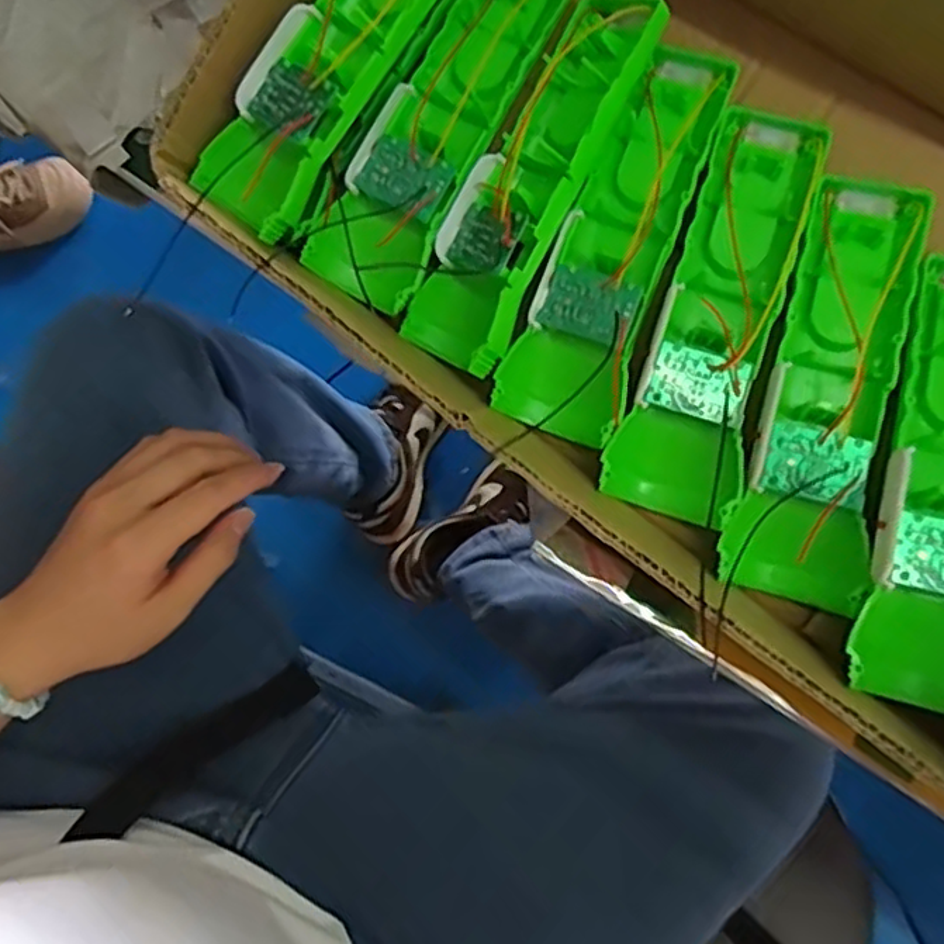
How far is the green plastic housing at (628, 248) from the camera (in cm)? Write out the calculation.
Endpoints: (675, 47), (544, 431)
Physical size ≈ 16.3 cm
Apparent size = √((675 − 544)² + (431 − 47)²) = 406 px
Focal length ≈ 810 px
Distance from the camera = focal length × physical size / apparent size = 810 × 16.3 / 406 = 32.5 cm
